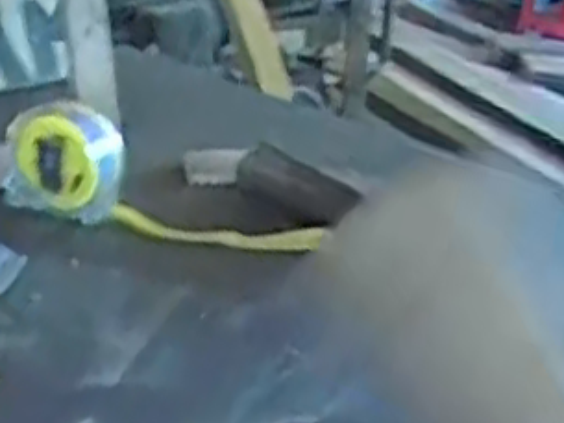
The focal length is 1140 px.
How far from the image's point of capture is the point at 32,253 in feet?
1.966

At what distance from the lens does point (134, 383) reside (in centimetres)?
50.7

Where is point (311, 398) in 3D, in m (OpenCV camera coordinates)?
(0.012, 0.079, 0.486)

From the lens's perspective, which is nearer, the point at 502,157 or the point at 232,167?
the point at 232,167

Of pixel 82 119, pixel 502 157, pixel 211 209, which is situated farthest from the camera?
pixel 502 157

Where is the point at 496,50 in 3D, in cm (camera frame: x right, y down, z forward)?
(53.8, -40.5, 288.2)

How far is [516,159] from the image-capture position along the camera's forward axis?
7.857 feet

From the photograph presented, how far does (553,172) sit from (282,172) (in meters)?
1.715

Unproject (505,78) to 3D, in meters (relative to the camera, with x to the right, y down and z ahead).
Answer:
(0.538, -0.321, 2.765)

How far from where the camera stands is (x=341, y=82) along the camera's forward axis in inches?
99.97

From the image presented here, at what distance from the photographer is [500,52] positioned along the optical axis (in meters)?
2.855

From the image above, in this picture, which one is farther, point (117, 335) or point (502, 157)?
point (502, 157)

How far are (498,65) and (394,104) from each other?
374 mm

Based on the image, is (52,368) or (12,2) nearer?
(52,368)

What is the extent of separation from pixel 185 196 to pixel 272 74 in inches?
37.13

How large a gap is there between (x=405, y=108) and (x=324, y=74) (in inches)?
9.08

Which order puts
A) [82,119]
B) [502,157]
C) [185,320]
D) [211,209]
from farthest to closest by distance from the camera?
1. [502,157]
2. [211,209]
3. [82,119]
4. [185,320]

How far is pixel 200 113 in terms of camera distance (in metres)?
0.891

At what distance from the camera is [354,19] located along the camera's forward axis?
2.627 meters

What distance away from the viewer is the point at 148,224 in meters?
0.646

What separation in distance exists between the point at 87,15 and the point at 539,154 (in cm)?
183.1

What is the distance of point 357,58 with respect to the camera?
2539mm

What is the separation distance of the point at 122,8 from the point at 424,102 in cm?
116.3
